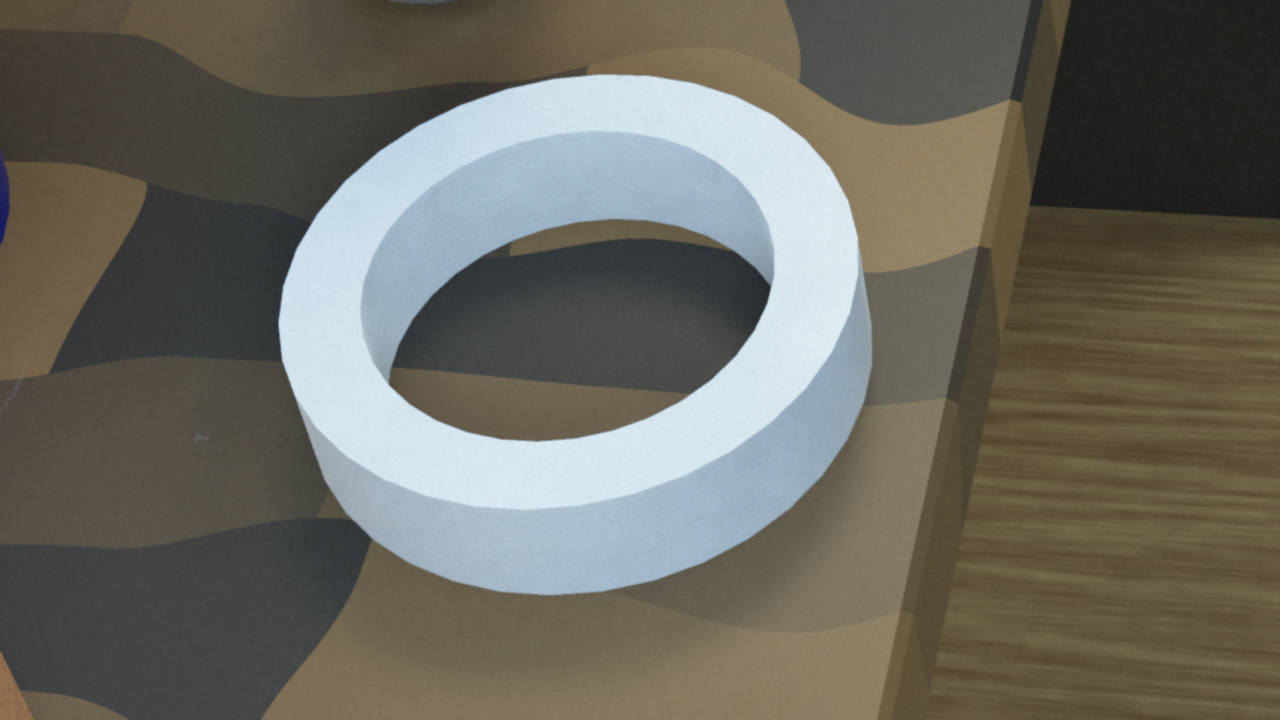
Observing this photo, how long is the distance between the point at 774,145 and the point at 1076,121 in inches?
35.88

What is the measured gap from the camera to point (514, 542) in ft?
1.972

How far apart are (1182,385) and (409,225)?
35.20 inches

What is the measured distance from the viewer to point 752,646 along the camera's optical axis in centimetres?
59.6

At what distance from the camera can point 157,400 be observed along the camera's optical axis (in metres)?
0.657

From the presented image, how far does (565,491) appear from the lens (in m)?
0.594

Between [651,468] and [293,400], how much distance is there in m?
0.088

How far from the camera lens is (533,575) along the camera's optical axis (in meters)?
0.607

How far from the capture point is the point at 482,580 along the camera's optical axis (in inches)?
24.12

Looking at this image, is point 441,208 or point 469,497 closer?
point 469,497

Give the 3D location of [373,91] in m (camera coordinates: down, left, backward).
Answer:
(-0.054, 0.054, -0.704)

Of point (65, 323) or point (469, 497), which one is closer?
point (469, 497)

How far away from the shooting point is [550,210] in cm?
66.7

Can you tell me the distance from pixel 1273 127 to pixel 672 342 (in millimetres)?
912

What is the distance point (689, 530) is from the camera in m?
0.603

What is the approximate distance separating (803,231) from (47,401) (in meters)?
0.150

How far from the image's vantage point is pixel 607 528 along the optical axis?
597 mm

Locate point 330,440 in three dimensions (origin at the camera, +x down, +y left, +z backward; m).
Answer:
(0.014, 0.054, -0.611)

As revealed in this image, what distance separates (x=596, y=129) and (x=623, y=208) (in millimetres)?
21

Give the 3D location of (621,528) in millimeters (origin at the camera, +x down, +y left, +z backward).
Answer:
(29, 3, -598)
